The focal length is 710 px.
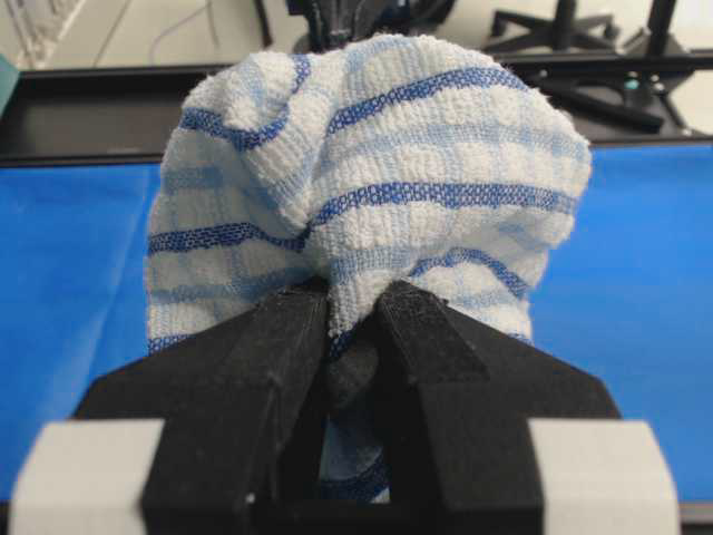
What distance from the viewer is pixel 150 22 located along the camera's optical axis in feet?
8.10

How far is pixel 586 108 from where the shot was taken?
2.432ft

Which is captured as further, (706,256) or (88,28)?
(88,28)

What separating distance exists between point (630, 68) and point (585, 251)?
332mm

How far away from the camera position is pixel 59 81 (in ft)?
2.66

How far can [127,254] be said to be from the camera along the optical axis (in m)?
0.58

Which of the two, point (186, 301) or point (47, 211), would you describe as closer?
point (186, 301)

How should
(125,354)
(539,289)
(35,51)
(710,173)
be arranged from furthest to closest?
1. (35,51)
2. (710,173)
3. (539,289)
4. (125,354)

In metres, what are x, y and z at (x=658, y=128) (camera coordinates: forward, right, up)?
(0.705, 0.314, 0.134)

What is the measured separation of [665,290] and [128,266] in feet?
1.37

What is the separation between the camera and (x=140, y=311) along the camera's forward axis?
0.13 meters

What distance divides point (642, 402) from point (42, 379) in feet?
0.26

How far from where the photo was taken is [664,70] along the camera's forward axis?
791 millimetres

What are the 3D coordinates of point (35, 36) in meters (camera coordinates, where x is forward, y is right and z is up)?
(2.221, -0.972, 0.713)

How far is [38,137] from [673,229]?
24.40 inches

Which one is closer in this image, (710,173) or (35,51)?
(710,173)

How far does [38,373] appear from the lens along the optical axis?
0.10 m

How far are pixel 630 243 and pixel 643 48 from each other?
330 millimetres

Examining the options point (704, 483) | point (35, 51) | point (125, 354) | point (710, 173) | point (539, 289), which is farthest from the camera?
point (35, 51)

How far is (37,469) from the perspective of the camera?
0.300 feet

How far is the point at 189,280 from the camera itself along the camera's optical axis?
14.0 centimetres

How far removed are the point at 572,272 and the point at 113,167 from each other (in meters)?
0.43

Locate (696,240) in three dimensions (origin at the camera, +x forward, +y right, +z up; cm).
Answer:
(56.8, 28.4, 1.8)
